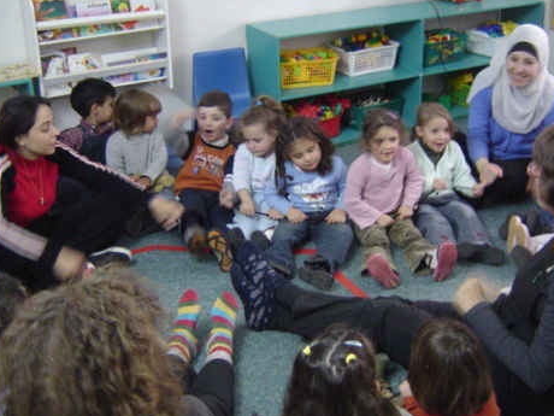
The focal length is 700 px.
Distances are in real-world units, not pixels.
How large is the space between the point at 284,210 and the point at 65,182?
946 millimetres

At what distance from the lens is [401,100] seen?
4364 millimetres

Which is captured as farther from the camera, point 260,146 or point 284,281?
point 260,146

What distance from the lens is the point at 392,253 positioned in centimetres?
293

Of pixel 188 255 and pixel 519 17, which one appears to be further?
pixel 519 17

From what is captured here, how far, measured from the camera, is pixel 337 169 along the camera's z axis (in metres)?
3.02

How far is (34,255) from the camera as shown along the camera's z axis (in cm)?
257

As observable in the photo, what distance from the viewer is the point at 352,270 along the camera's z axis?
2.83 m

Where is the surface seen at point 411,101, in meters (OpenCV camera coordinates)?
(0.84, -0.66, 4.37)

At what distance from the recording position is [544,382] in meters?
1.70

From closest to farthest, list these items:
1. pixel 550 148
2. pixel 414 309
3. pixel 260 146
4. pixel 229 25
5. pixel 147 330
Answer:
1. pixel 147 330
2. pixel 550 148
3. pixel 414 309
4. pixel 260 146
5. pixel 229 25

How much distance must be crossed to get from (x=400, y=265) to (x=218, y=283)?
738mm

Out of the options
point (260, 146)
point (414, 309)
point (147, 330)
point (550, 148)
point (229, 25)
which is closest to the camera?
point (147, 330)

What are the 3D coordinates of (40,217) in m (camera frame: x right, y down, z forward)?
(-0.93, 0.04, 2.81)

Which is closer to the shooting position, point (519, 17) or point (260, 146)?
point (260, 146)

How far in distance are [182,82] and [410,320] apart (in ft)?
7.75

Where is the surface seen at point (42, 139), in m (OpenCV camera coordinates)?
(-0.85, -0.25, 2.60)

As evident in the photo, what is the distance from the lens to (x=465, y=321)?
6.36ft

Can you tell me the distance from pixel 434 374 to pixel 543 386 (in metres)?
0.37

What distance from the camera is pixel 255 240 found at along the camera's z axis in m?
2.95

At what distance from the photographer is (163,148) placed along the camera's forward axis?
10.9 feet

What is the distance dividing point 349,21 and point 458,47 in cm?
82

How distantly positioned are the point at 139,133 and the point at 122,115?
11 centimetres
